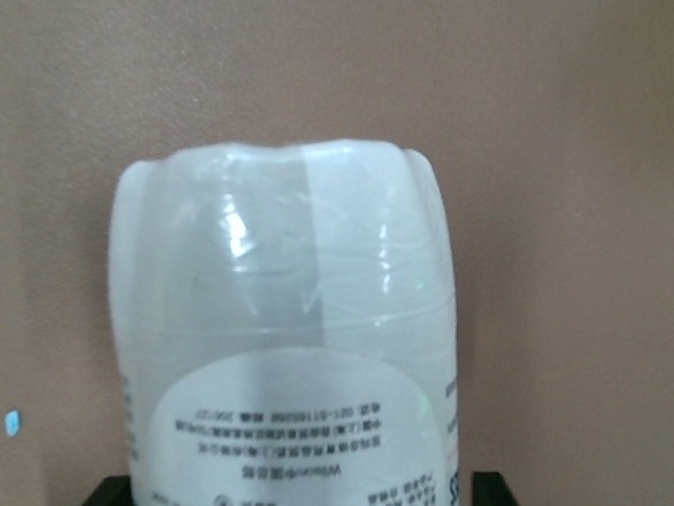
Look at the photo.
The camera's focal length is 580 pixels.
Input: So which is further, pixel (136, 246) or pixel (448, 162)?
Output: Pixel (448, 162)
Input: Find out if the can at (286, 362) is farther than 0.16 metres from the camera
Output: Nope
Input: Could you estimate how far pixel (331, 90) is from the camera?
Output: About 0.17 metres
Input: camera to pixel (45, 338) distance pls
Output: About 0.16 metres
Input: what is distance of pixel (173, 85) to the camera
Output: About 0.16 metres
Input: the depth at pixel (200, 354)?
Output: About 0.10 metres
